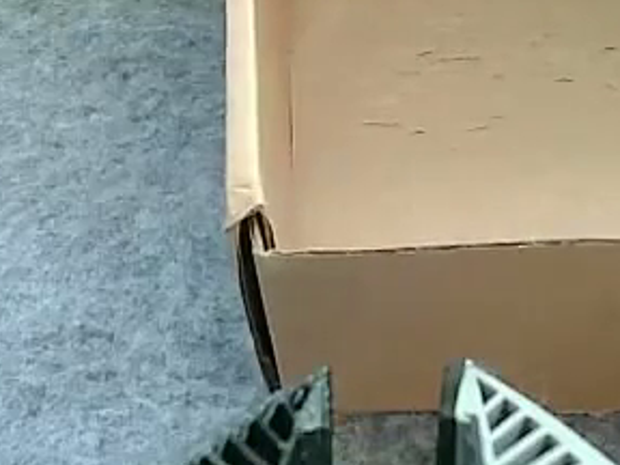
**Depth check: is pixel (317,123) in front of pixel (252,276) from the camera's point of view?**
no

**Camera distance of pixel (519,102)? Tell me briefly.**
Looks like 254 millimeters.

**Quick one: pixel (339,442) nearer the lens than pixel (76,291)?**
yes

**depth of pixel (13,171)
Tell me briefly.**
About 255 millimeters from the camera.

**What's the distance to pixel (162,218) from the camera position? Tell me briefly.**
240 millimeters from the camera.

